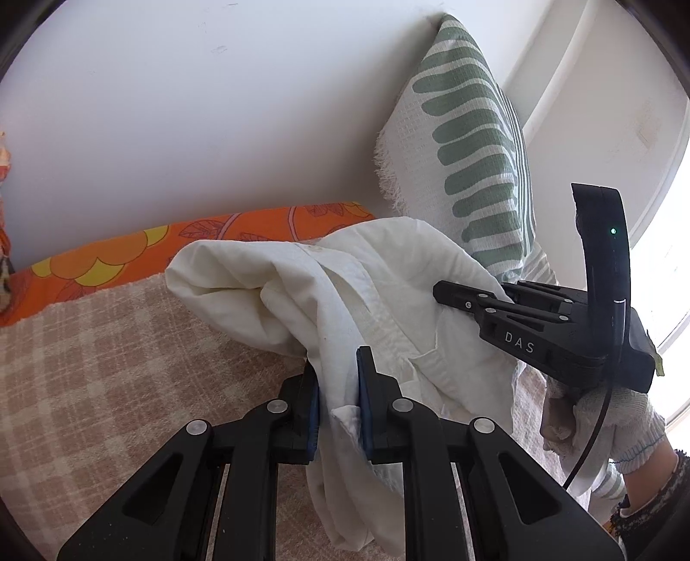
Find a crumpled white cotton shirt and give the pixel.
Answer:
[388,302]

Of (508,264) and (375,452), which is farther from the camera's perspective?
(508,264)

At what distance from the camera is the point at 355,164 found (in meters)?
0.43

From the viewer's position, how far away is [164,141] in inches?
7.82

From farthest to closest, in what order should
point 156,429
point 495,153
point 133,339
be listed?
1. point 495,153
2. point 133,339
3. point 156,429

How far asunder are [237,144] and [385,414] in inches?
12.46

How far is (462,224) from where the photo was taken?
39.5 cm

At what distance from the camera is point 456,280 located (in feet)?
0.57

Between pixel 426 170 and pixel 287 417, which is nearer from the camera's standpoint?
pixel 287 417

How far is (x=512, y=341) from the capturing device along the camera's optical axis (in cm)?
11.9

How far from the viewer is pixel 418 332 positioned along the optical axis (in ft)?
0.56

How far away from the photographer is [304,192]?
0.40 meters

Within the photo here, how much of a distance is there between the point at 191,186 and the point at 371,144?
0.32 metres

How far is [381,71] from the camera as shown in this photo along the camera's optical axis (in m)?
0.32

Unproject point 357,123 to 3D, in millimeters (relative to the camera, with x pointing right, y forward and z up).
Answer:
(27, 372, 263)

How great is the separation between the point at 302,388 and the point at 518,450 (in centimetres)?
7.4

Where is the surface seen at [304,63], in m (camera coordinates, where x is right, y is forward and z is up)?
(-0.046, 0.240, 0.273)

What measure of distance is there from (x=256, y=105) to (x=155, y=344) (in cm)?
27.2
